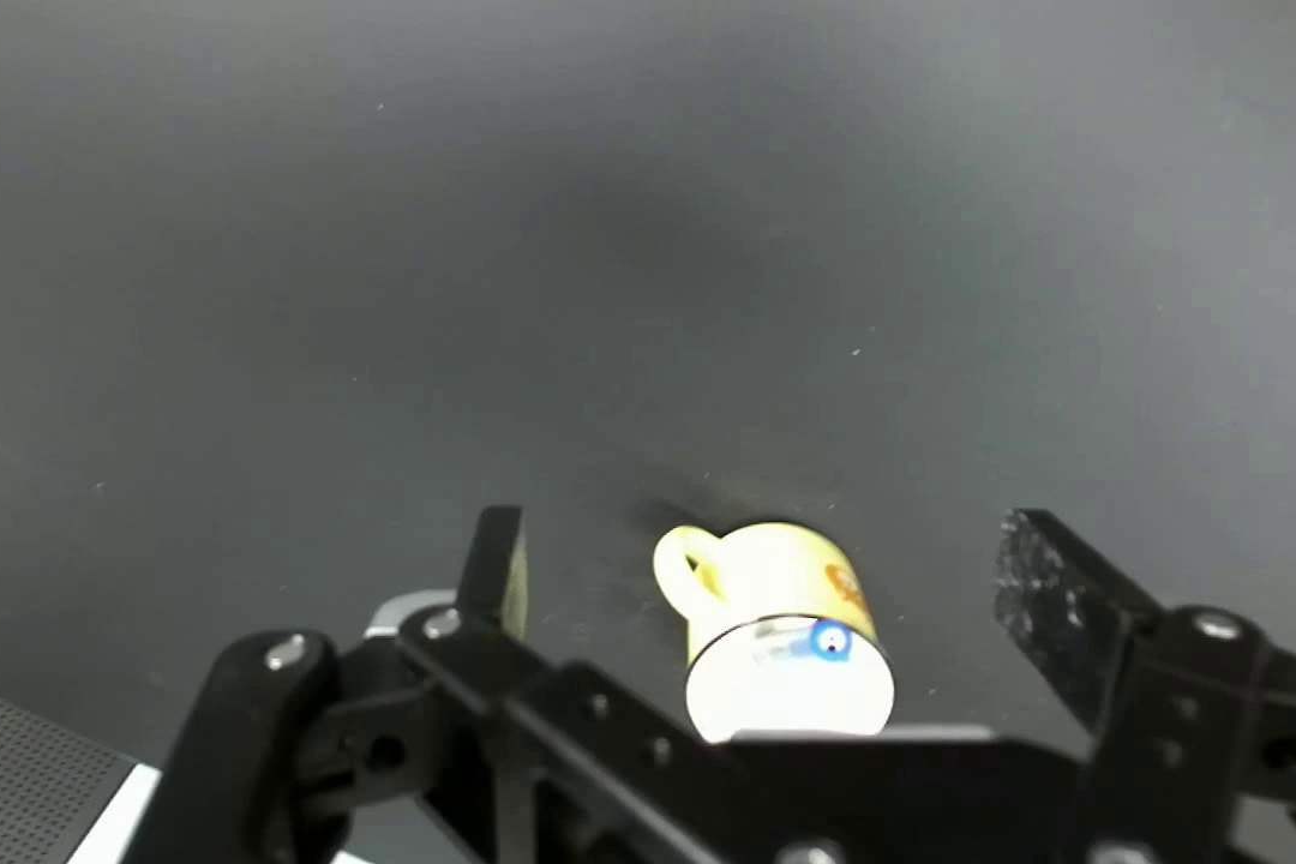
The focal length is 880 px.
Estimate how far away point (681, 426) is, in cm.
44.3
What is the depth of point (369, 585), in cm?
50.5
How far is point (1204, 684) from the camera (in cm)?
9.5
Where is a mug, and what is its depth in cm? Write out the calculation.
Location: (772, 569)
Endpoints: (687, 634), (873, 624)
Apparent size = sqrt((873 - 687)^2 + (634 - 624)^2) = 186 px
Physical size: about 9.0 cm
Depth = focal length * physical size / apparent size = 880 * 9.0 / 186 = 42.6 cm
